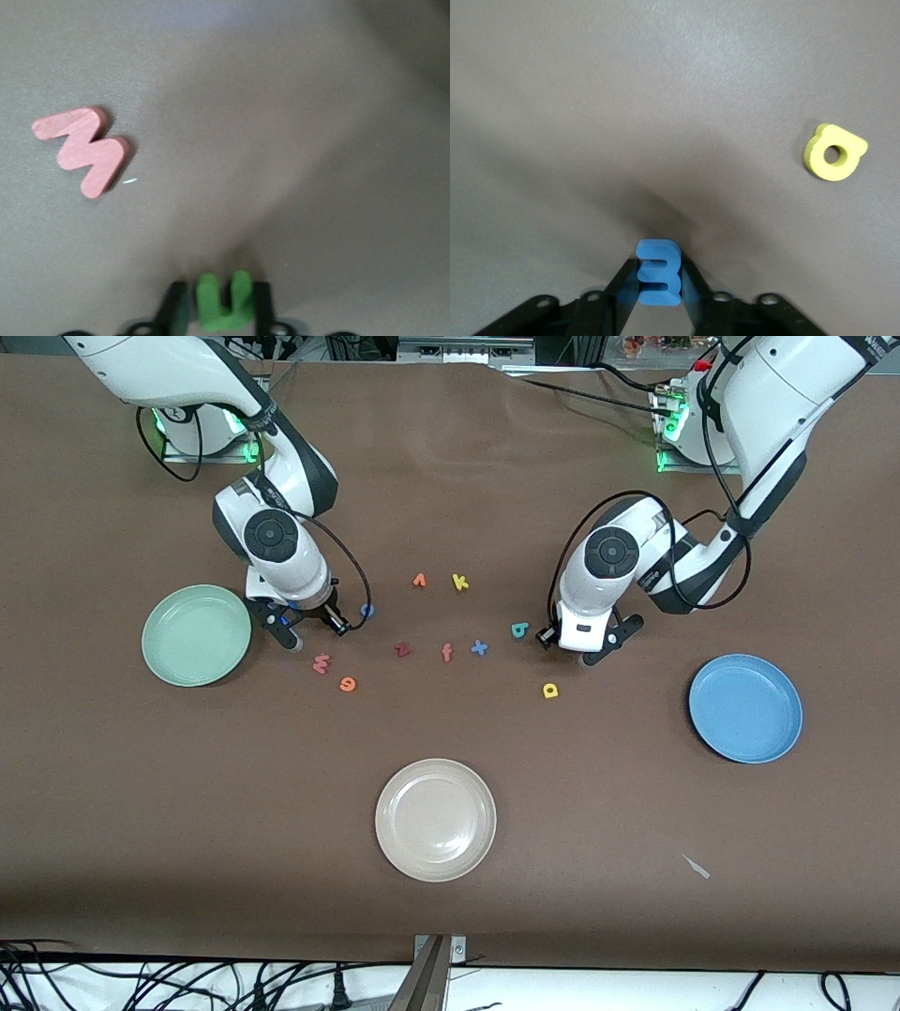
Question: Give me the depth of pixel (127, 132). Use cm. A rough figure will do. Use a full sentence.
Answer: From the viewpoint of this photo, pixel (127, 132) is 14 cm away.

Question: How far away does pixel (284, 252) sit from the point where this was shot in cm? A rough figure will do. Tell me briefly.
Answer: The picture puts pixel (284, 252) at a depth of 15 cm.

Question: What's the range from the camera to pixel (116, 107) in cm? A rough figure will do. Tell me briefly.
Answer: The distance between the lens and pixel (116, 107) is 14 cm.

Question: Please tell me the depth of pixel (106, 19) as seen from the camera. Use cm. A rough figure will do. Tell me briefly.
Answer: The depth at pixel (106, 19) is 14 cm.

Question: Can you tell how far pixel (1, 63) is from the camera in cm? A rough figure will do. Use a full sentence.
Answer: Relative to the camera, pixel (1, 63) sits at a depth of 14 cm.

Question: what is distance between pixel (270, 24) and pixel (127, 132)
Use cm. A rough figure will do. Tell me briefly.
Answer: Straight-line distance, pixel (270, 24) to pixel (127, 132): 7 cm.

